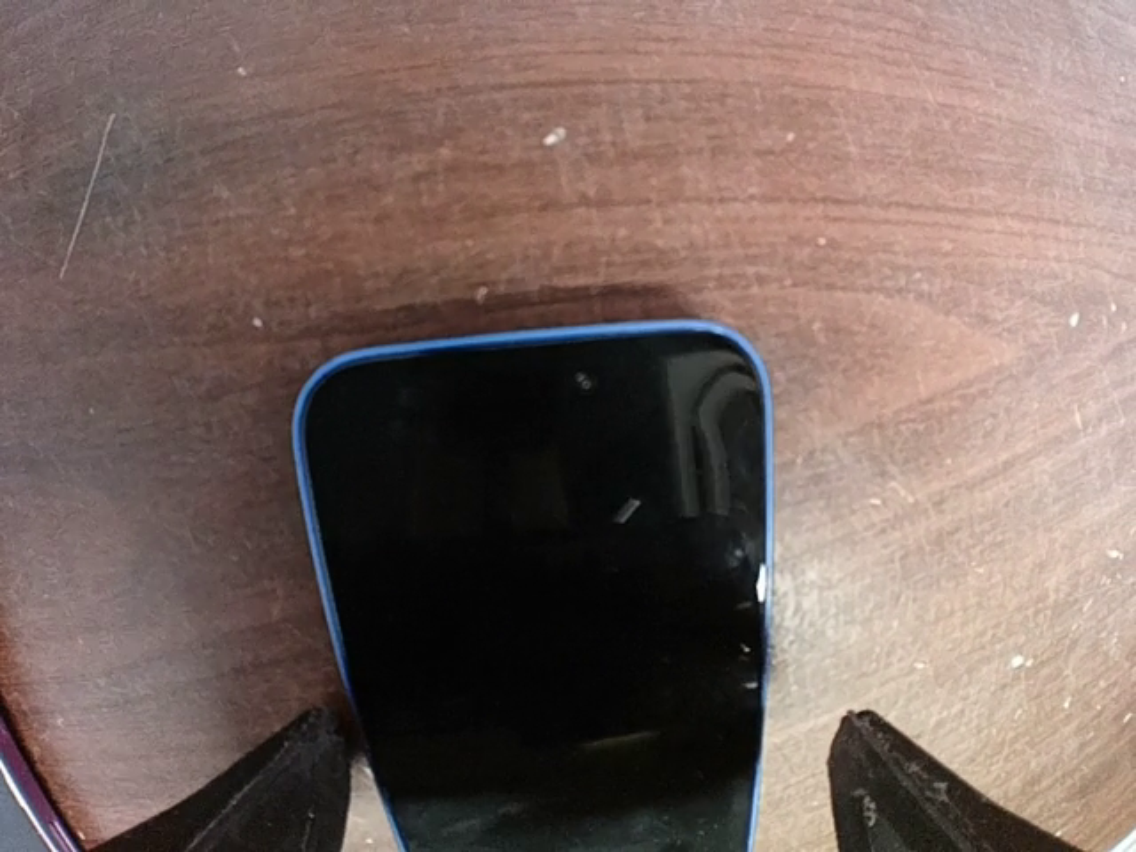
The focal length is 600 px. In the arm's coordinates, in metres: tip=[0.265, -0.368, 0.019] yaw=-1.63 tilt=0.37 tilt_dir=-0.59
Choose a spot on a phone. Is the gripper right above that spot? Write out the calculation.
Phone: pixel (538, 506)
Where the gripper would land: (589, 751)
Offset right in the picture ≈ -0.008 m
Offset up in the picture ≈ 0.044 m
Picture right, in the arm's axes = (cos(yaw), sin(yaw)) = (cos(-1.63), sin(-1.63)) = (-0.059, -0.998)
Picture up, in the arm's axes = (-sin(yaw), cos(yaw)) = (0.998, -0.059)
Move = offset right × picture right + offset up × picture up = -0.008 × (-0.059, -0.998) + 0.044 × (0.998, -0.059) = (0.044, 0.005) m
New position = tip + move = (0.265, -0.368) + (0.044, 0.005) = (0.309, -0.363) m
Distance to move = √(0.044² + 0.005²) = 0.044 m
Lined up (within 0.02 m)? 0.044 ≥ 0.02, so no
